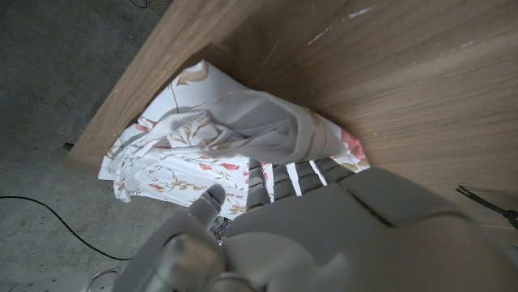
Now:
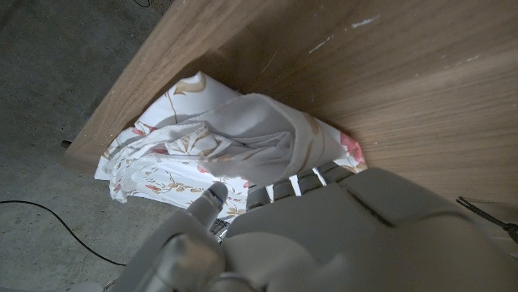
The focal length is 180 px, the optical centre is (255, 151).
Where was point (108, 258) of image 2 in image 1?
[112, 258]
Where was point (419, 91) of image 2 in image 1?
[416, 79]
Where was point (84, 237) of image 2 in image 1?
[88, 238]
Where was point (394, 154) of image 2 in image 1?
[394, 144]
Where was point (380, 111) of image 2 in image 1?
[379, 101]
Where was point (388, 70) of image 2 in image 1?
[385, 59]
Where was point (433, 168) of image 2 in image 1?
[432, 157]
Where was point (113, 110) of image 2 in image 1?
[116, 109]
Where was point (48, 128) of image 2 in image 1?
[50, 131]
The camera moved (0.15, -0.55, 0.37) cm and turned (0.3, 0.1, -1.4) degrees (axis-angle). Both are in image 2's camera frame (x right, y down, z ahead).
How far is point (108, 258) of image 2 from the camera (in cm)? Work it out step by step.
Same point in image 1: (112, 258)
Lens distortion: small, but non-square pixels can throw off triangulation
Depth by eye ≈ 78.2 cm
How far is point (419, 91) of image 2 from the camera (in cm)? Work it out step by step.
Same point in image 1: (416, 79)
Lens distortion: small, but non-square pixels can throw off triangulation
Depth by eye ≈ 12.7 cm
